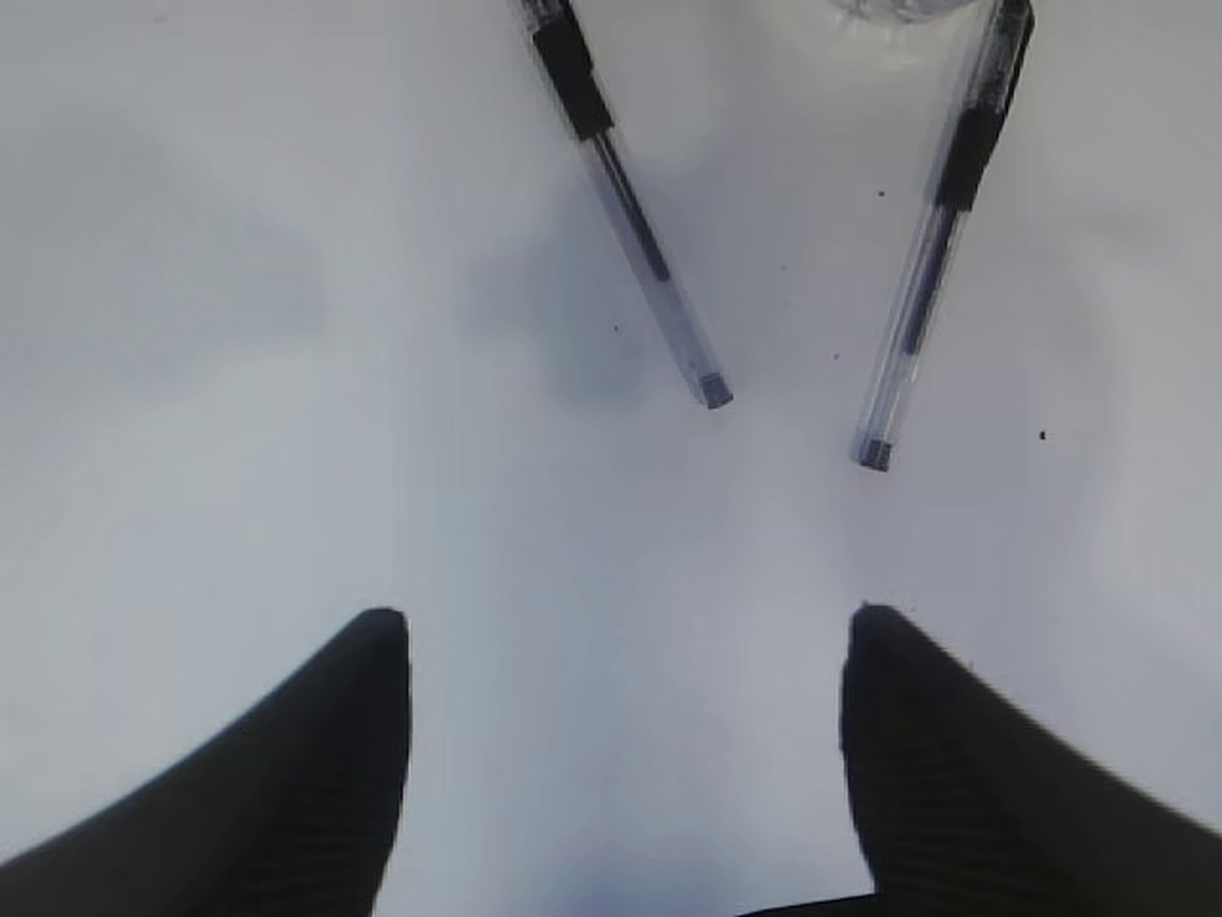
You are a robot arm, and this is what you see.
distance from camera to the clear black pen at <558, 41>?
255 mm
